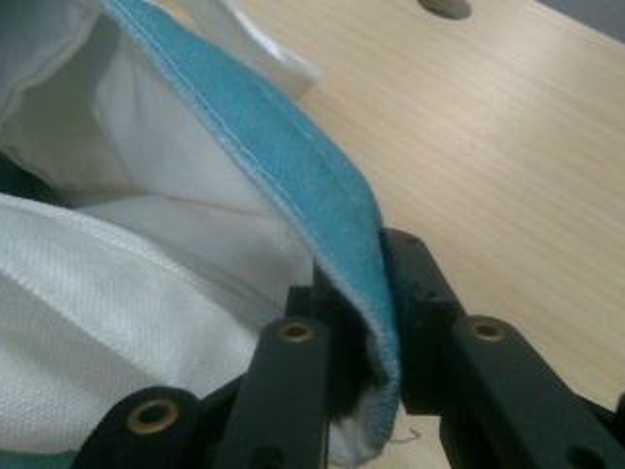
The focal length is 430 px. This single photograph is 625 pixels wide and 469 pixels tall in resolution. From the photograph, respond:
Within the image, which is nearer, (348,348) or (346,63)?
(348,348)

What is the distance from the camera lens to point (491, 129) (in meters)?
0.28

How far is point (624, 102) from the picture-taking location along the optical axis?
0.32 m

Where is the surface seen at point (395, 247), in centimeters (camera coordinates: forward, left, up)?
(9.4, -1.9, -0.3)

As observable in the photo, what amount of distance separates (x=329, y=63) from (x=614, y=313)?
9.16 inches

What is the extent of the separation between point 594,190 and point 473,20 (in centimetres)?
18.5

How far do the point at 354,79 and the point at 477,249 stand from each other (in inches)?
5.71

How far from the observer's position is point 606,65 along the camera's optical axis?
347 millimetres

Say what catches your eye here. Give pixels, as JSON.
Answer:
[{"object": "blue-trimmed hem", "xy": [356, 256]}]

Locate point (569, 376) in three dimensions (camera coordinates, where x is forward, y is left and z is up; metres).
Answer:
(0.197, -0.122, -0.067)

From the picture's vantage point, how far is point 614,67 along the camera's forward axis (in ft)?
1.14

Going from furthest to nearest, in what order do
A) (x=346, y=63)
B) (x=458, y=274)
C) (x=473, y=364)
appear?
(x=346, y=63) > (x=458, y=274) > (x=473, y=364)

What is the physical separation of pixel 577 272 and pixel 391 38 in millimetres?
216

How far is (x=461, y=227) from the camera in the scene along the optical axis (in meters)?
0.23

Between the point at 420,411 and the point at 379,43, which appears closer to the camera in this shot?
the point at 420,411

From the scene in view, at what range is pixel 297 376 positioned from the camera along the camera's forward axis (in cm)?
6.0

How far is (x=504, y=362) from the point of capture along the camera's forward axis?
61mm

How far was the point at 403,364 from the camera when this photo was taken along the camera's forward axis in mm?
78
